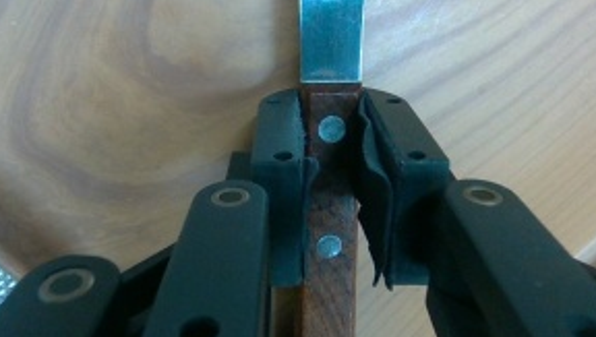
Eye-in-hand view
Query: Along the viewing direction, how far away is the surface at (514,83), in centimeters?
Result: 12.6
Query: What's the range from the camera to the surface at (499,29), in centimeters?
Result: 12.0
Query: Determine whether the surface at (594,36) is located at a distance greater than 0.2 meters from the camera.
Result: No.
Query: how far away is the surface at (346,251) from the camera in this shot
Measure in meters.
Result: 0.103
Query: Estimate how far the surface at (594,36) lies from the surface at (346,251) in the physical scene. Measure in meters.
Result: 0.100
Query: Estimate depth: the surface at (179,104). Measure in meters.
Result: 0.100
